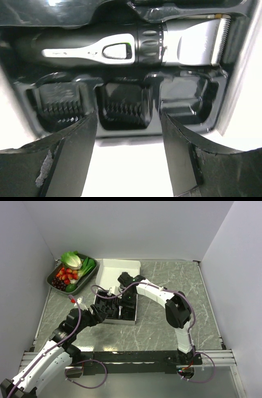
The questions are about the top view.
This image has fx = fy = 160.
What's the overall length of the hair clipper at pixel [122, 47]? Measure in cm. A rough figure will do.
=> Approx. 18 cm.
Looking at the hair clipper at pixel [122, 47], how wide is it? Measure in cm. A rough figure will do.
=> Approx. 3 cm.
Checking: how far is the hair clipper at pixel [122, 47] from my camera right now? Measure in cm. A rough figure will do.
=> Approx. 13 cm.
